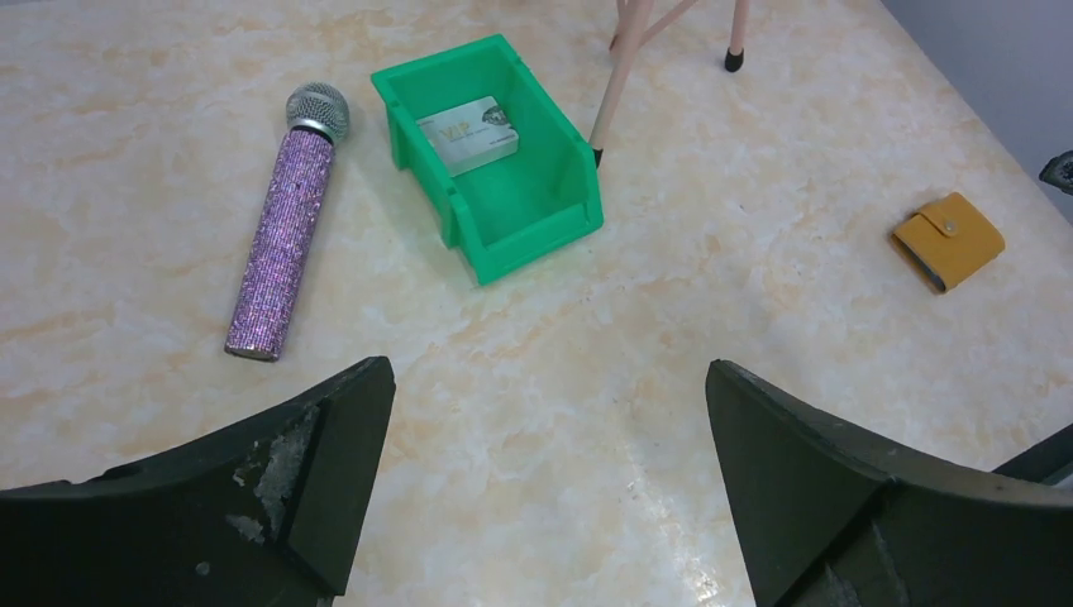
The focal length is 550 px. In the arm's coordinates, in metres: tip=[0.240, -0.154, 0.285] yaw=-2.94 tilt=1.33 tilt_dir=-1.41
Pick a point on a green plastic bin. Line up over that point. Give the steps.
Green plastic bin: pixel (515, 208)
Spot straight below the gripper: (483, 497)
Offset right in the picture ~ 0.014 m
Offset up in the picture ~ 0.243 m
Picture right, in the arm's axes = (cos(yaw), sin(yaw)) = (cos(-2.94), sin(-2.94)) = (-0.980, -0.200)
Picture up, in the arm's axes = (-sin(yaw), cos(yaw)) = (0.200, -0.980)
Move = offset right * picture right + offset up * picture up = 0.014 * (-0.980, -0.200) + 0.243 * (0.200, -0.980) = (0.035, -0.241) m
Goal = tip + move = (0.240, -0.154) + (0.035, -0.241) = (0.275, -0.395) m
Length of the move = sqrt(0.035**2 + (-0.241)**2) = 0.244 m
Lined up before moving (within 0.02 m)? 0.244 >= 0.02, so no
